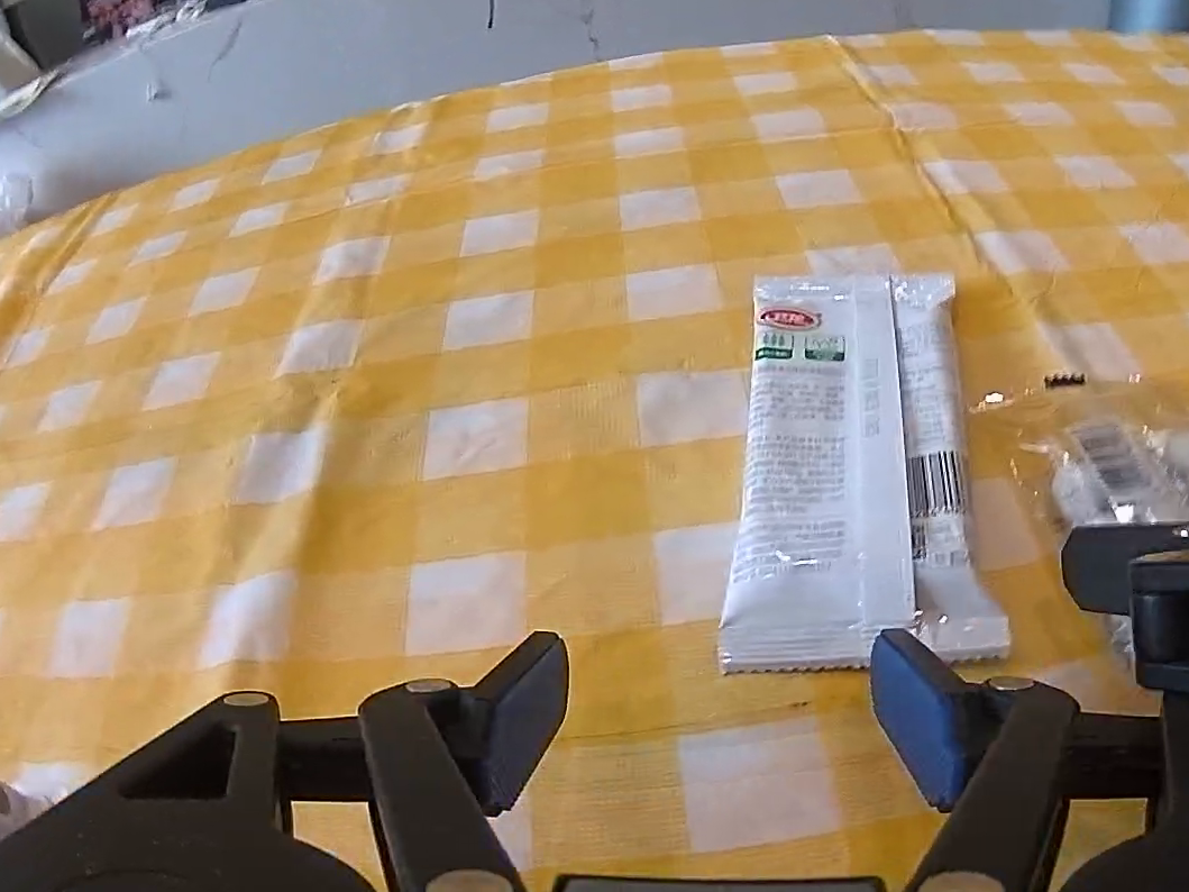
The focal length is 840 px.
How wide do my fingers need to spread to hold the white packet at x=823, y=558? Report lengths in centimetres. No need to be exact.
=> Approximately 4 cm
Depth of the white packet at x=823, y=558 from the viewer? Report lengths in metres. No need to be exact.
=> Approximately 0.19 m
